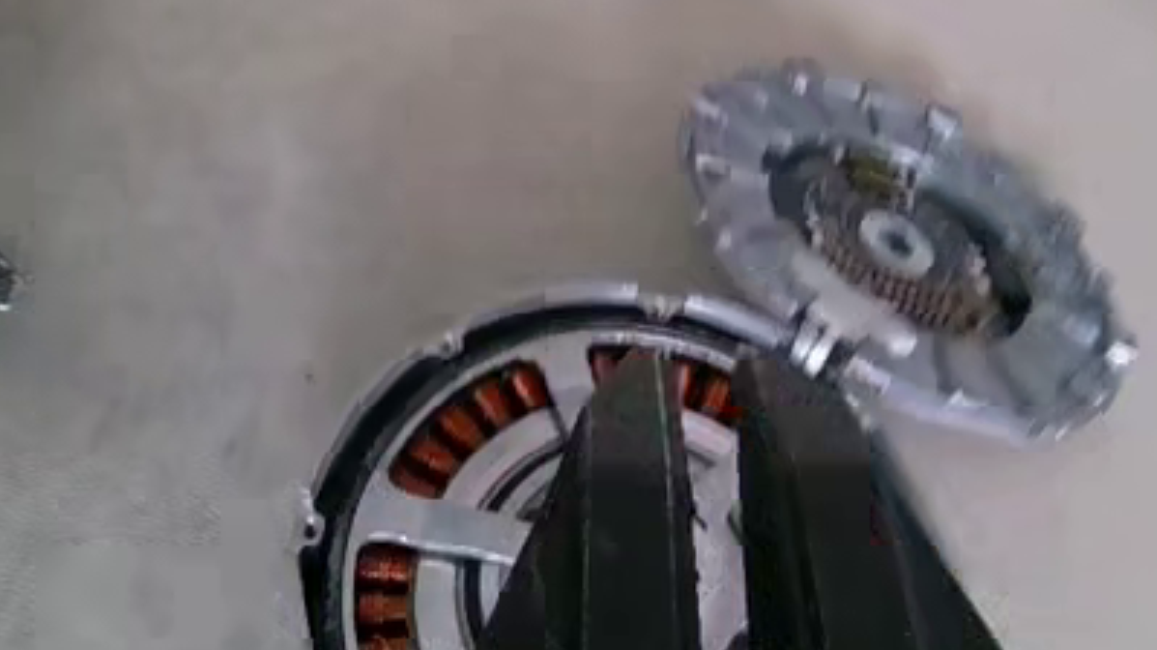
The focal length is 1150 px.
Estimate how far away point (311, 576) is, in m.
0.127
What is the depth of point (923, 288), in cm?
20.4
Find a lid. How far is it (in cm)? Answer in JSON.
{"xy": [929, 285], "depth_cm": 20.5}
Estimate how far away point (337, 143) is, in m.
0.222
